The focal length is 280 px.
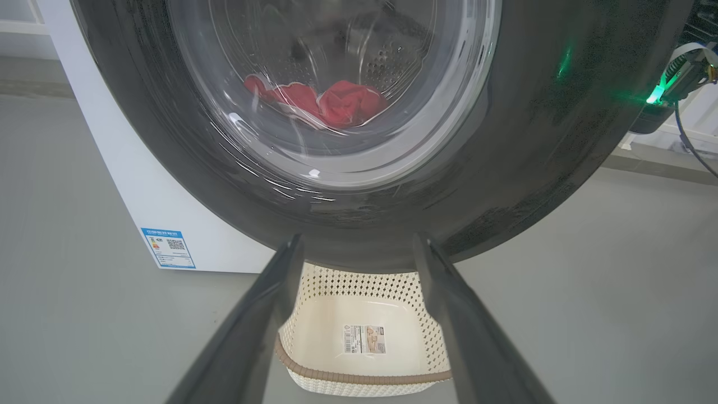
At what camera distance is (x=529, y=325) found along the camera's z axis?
2.004ft

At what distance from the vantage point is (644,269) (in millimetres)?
821

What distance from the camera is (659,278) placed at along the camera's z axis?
0.799 meters

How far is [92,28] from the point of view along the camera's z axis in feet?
0.800

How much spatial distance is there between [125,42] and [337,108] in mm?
262

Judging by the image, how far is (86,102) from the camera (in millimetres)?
323

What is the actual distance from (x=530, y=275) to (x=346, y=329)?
52.6cm

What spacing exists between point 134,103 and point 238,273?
389 millimetres

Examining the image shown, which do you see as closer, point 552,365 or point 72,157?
point 552,365

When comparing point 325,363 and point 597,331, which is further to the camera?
point 597,331

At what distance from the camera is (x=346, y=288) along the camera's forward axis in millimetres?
581

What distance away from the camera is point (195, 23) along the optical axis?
0.987ft

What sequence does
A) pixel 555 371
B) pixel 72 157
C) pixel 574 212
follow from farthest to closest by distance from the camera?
pixel 574 212
pixel 72 157
pixel 555 371

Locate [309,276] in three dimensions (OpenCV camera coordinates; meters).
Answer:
(-0.098, 0.115, 0.533)

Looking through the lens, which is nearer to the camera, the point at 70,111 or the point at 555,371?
the point at 555,371

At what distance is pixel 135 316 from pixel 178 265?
113mm

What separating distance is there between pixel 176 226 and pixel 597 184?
1.604 metres

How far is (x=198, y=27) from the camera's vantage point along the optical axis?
1.000ft

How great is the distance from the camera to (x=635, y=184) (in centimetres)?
129.3

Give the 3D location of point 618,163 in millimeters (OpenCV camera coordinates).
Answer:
(1370, -288, 1396)

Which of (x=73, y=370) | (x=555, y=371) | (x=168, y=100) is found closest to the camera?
(x=168, y=100)

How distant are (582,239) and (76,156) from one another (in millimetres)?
1627

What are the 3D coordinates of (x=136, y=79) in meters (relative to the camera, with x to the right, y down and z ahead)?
(-0.244, -0.151, 0.285)
